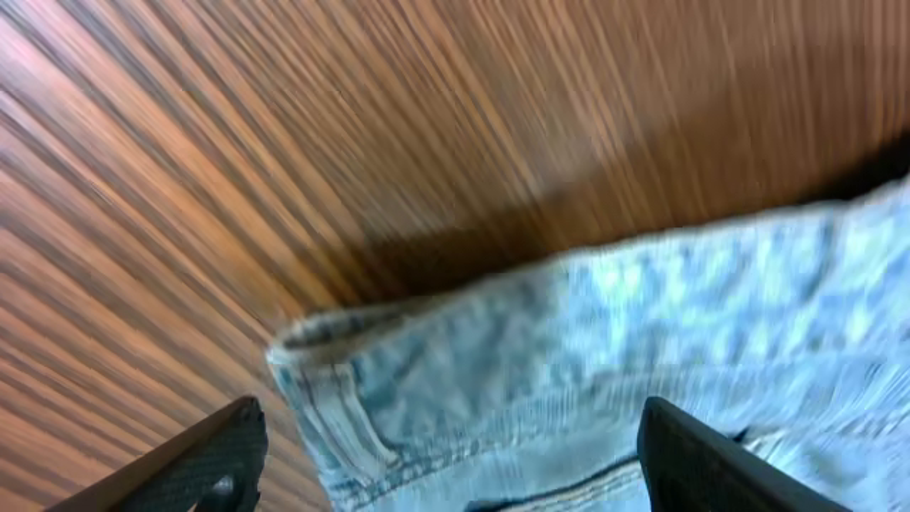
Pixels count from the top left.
**Question:** whats the distance gripper tips -> the denim seen at (465, 393)
**Answer:** 2 cm.

